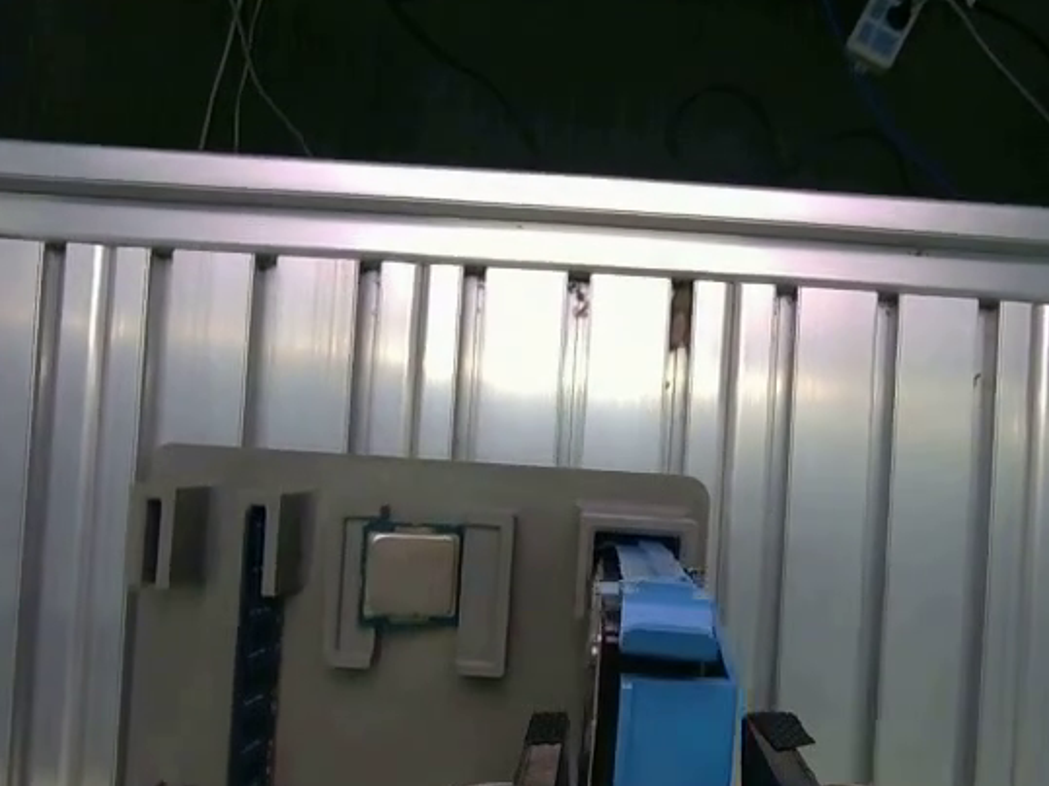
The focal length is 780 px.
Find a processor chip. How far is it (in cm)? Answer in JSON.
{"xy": [411, 572], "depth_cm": 27.5}
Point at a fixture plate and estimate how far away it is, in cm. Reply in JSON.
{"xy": [209, 750], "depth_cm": 28.2}
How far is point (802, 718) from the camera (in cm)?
29.5
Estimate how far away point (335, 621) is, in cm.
27.6
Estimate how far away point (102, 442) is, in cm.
29.2
